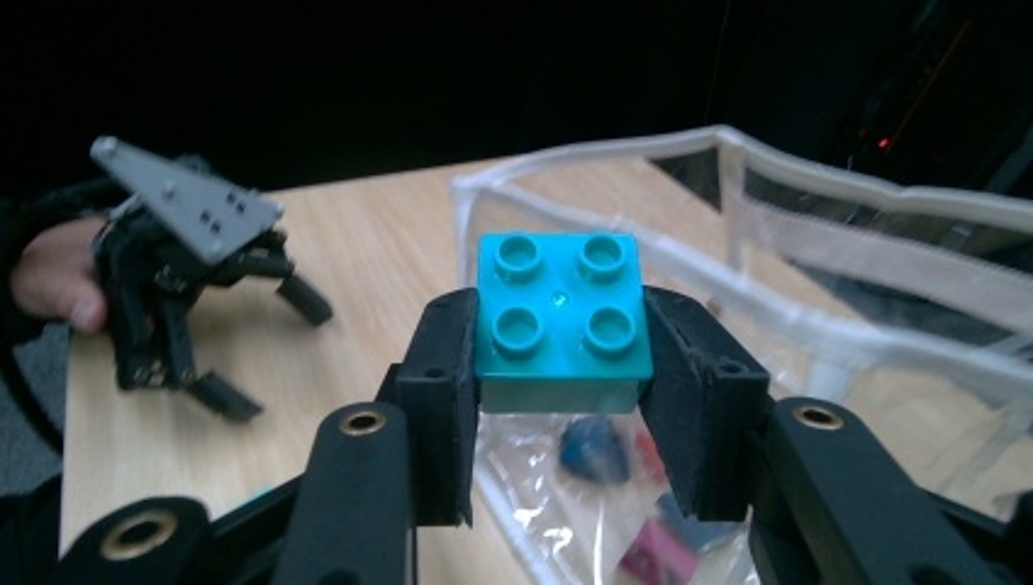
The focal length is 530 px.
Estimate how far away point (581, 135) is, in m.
1.719
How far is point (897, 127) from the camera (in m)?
1.780
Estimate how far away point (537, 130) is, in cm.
164.7
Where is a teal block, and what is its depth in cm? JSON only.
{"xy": [561, 349], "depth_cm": 9.3}
